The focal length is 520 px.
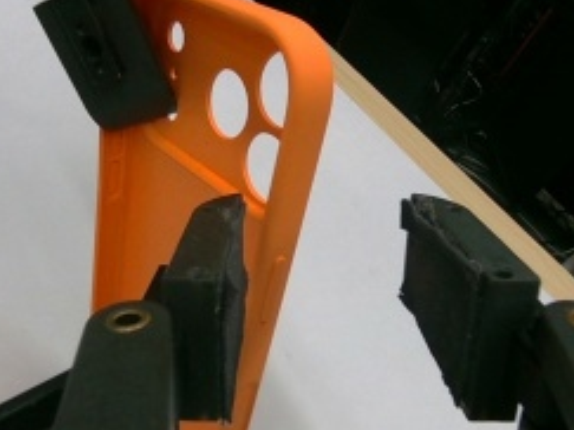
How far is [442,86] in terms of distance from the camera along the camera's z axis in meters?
1.839

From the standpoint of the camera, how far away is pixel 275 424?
0.767 ft

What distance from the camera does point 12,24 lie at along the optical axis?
0.368m

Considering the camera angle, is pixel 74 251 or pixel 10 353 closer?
pixel 10 353

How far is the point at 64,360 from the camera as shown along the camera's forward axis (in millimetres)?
216

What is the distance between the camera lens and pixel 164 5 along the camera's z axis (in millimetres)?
133

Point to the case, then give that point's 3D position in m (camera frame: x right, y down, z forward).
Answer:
(164, 185), at (-0.036, -0.009, 0.152)

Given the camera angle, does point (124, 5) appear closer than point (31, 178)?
Yes

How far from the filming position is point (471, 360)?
0.256ft

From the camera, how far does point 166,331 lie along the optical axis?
0.061 m

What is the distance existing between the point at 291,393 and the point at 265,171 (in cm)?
16.9

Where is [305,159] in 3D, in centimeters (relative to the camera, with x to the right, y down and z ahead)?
(0.4, -1.1, 10.4)

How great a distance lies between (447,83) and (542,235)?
0.644 metres

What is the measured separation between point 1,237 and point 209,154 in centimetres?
15.8

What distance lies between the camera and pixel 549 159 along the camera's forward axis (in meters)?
1.602

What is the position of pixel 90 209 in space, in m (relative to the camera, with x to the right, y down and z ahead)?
(-0.107, -0.003, 0.278)

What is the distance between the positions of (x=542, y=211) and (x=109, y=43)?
204.2 centimetres

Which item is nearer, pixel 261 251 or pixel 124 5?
pixel 261 251
